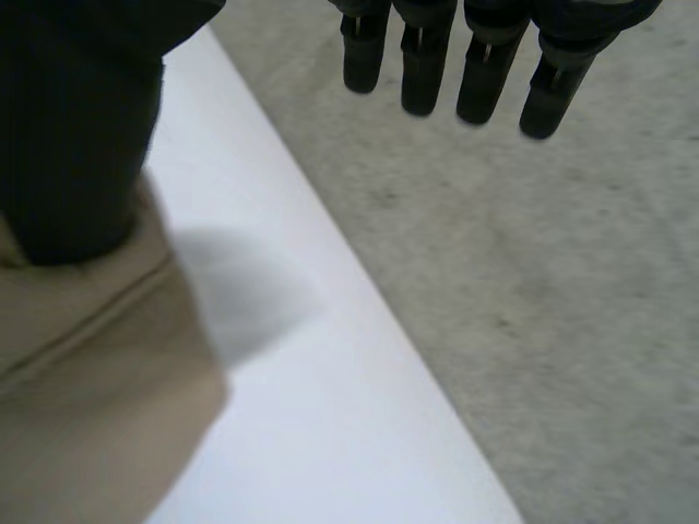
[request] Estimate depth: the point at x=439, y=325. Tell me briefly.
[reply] The depth of the point at x=439, y=325 is 52.8 centimeters.
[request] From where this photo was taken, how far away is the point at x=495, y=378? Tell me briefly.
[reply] The range from the camera to the point at x=495, y=378 is 51.6 centimeters.
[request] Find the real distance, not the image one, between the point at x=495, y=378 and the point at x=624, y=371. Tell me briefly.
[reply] The straight-line distance between the point at x=495, y=378 and the point at x=624, y=371 is 13.8 centimeters.
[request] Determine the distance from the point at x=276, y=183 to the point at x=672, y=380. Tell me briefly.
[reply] Measured in 3D, the distance from the point at x=276, y=183 to the point at x=672, y=380 is 47.4 centimeters.
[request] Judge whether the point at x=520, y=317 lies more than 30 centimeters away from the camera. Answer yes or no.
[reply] yes
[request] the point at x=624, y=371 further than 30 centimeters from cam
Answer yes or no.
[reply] yes
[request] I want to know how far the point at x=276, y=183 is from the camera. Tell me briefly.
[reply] The z-distance from the camera to the point at x=276, y=183 is 44.5 centimeters.
